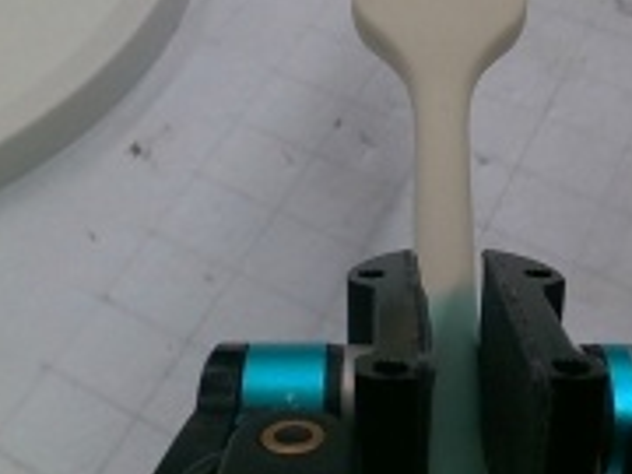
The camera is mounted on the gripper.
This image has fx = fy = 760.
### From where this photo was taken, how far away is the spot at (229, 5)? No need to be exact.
The camera is 228 mm from the spot at (229, 5).

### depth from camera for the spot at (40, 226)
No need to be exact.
About 190 mm from the camera.

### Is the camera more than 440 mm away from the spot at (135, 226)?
no

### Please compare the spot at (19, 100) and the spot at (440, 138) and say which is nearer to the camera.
The spot at (440, 138) is closest.

